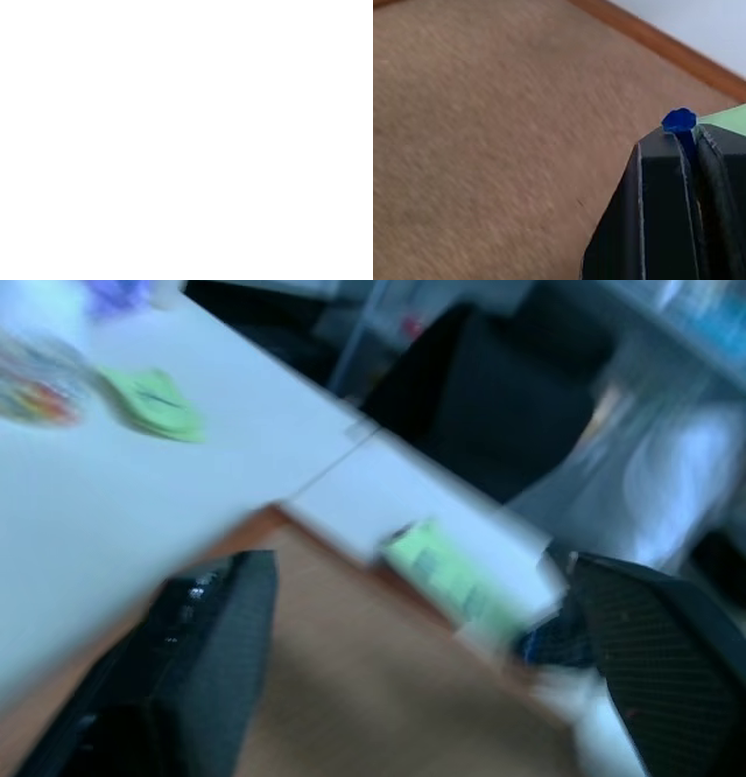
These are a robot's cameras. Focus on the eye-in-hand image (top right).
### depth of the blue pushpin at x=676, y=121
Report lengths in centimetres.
9.7 cm, roughly.

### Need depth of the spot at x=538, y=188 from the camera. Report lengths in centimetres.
Its depth is about 22.1 cm.

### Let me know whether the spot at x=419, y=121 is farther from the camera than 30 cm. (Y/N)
N

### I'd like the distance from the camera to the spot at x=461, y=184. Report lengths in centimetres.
The spot at x=461, y=184 sits about 22.2 cm away.

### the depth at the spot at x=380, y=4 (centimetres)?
I'd estimate 32.2 cm.

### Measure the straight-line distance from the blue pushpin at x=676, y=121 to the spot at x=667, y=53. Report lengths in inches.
It comes to 8.1 in.

